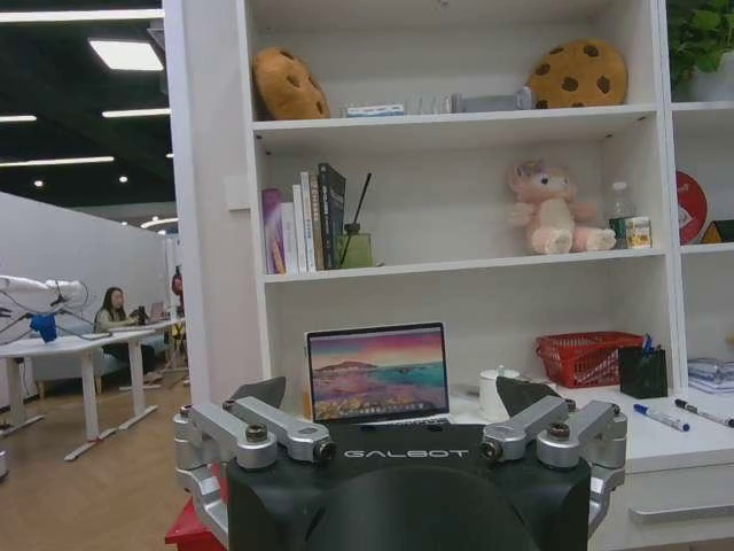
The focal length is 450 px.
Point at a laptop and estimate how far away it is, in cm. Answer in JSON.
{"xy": [377, 372], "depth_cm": 97.6}
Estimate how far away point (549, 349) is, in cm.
119.3
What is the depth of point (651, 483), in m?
0.735
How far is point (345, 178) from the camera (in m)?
1.268
